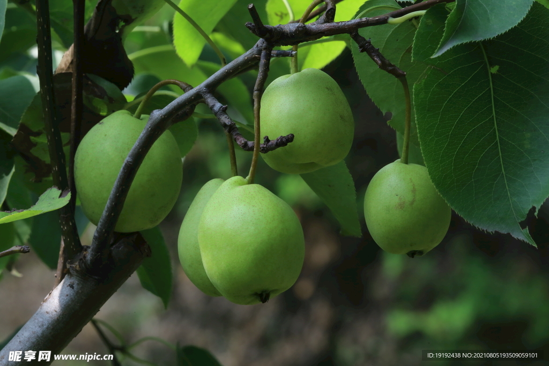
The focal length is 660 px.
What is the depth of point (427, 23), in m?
0.352
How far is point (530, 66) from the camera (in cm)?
36.0
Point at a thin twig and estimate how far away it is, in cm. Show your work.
Pixel: (256, 107)
Edges: (250, 182), (267, 44)
Size in pixels = sqrt((267 - 250)**2 + (182 - 44)**2) = 139 px
Actual size ~ 7.2 cm
Distance = focal length * actual size / size in pixels = 660 * 7.2 / 139 = 34.2 cm
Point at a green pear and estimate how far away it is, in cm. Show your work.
Pixel: (250, 242)
Edges: (232, 177), (266, 300)
Size in pixels = sqrt((266 - 232)**2 + (300 - 177)**2) = 128 px
Actual size ~ 6.7 cm
Distance = focal length * actual size / size in pixels = 660 * 6.7 / 128 = 34.5 cm
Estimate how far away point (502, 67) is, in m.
0.363
